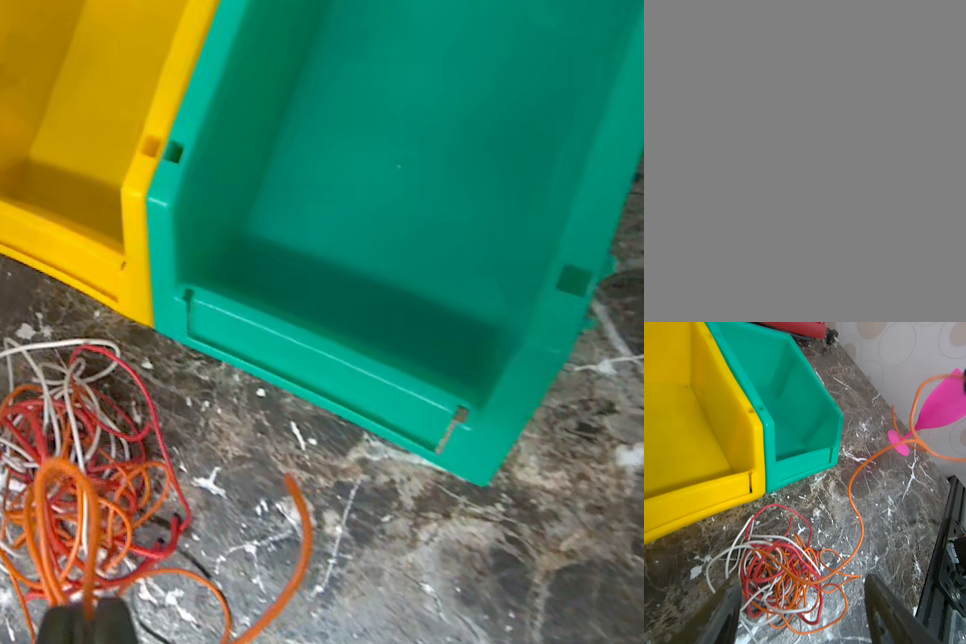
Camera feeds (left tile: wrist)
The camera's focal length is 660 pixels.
Which one is less deep in the scene, point (42,170) or point (203,220)? Tell me briefly.
Point (203,220) is closest.
Along the viewing direction, how far away is point (288,476)? Tell me briefly.
Roughly 276 millimetres from the viewpoint.
How long would a straight line from point (133,25) to point (42,170) be? Tell me briefly.
Around 79 millimetres.
